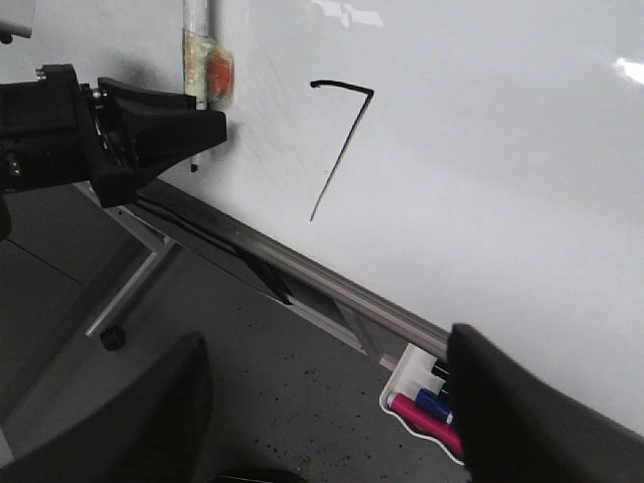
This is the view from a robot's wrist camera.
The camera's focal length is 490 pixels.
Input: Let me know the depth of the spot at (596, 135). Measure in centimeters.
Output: 22.4 cm
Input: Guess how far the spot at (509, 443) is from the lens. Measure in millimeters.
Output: 80 mm
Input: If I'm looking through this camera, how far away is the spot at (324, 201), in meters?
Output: 0.329 m
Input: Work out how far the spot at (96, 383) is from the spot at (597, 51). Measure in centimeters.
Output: 141.2 cm
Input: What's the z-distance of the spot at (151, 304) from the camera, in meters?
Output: 1.395 m
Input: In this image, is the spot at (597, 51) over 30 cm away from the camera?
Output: no
